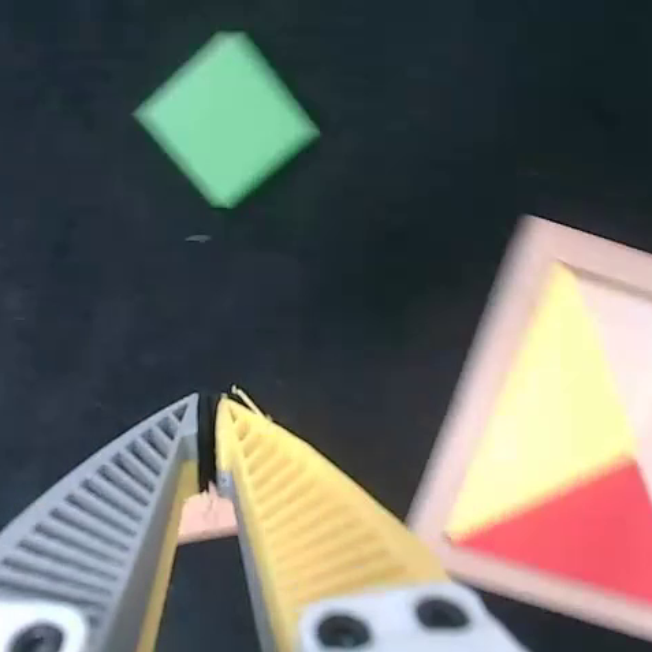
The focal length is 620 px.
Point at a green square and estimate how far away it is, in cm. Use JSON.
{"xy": [226, 120], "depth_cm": 17.4}
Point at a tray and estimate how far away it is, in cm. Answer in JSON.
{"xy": [500, 356], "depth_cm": 19.5}
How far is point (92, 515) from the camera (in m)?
0.09
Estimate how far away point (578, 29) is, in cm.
17.6
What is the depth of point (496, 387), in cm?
19.7
